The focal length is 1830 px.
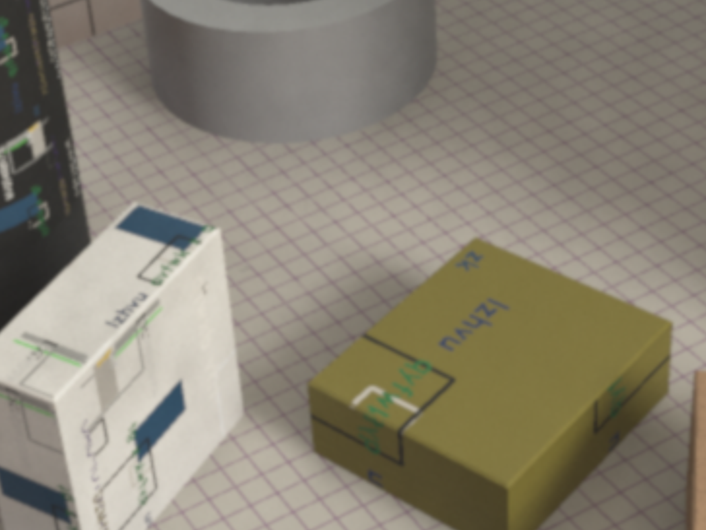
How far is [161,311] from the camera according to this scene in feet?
1.63

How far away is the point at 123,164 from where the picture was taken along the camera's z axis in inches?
26.19

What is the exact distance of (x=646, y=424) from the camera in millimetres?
549

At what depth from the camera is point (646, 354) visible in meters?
0.53

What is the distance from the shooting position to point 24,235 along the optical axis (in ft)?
1.84
